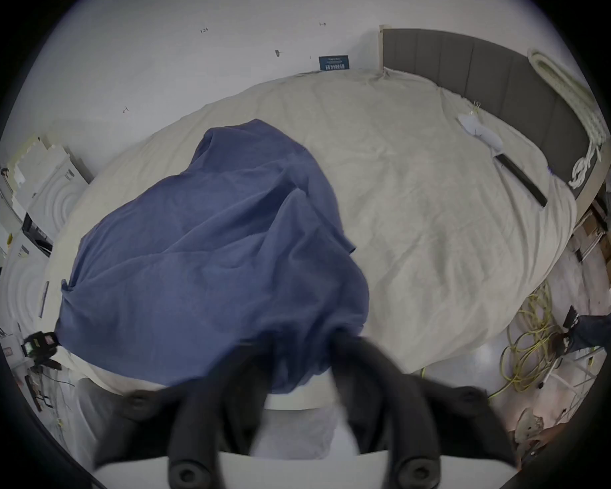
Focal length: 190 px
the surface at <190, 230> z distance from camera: 10 in
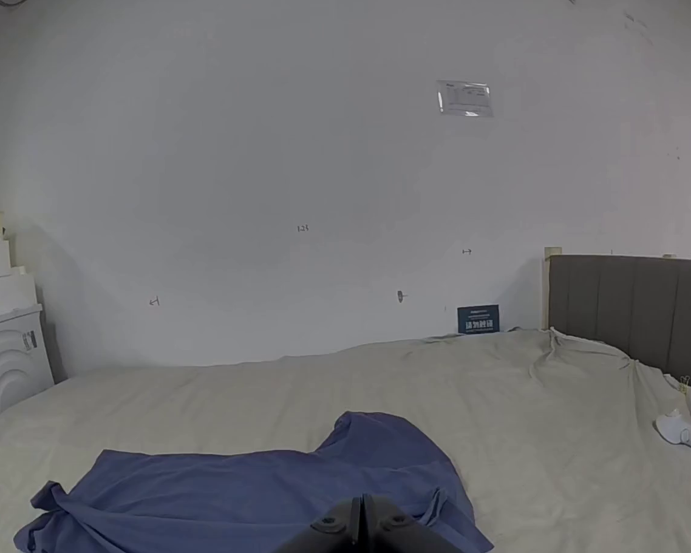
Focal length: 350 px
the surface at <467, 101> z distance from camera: 50 in
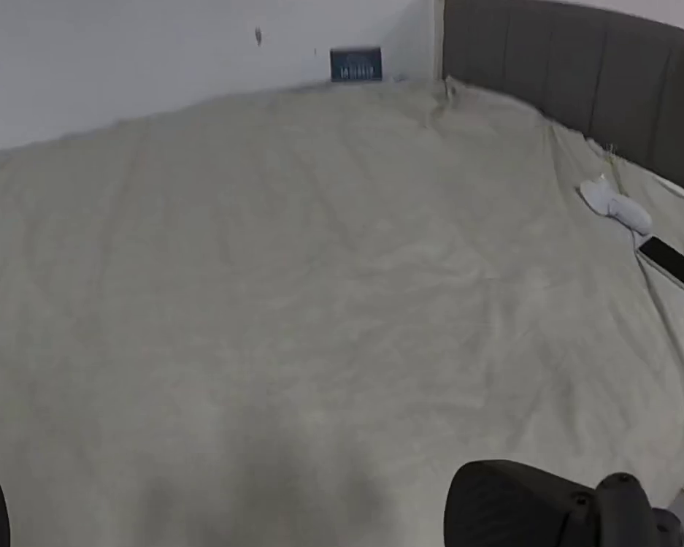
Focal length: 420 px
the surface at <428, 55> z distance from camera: 51 in
